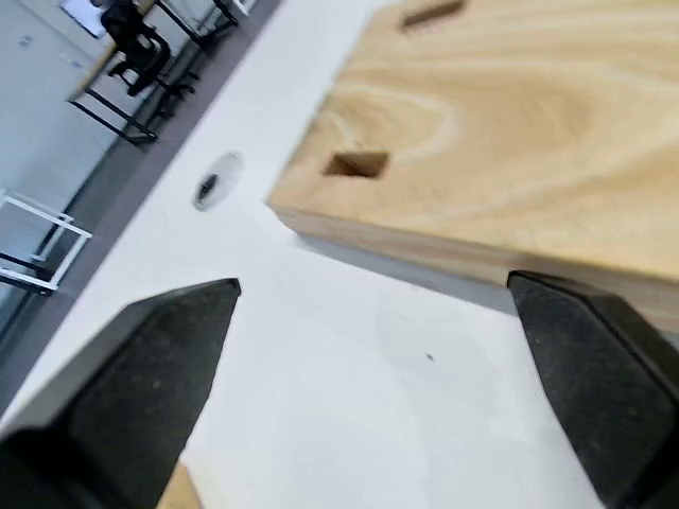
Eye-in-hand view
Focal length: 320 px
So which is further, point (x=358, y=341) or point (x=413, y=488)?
Point (x=358, y=341)
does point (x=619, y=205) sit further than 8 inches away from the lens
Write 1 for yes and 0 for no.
0
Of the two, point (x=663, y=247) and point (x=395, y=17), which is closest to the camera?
Point (x=663, y=247)
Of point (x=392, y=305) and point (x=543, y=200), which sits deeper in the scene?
Point (x=392, y=305)
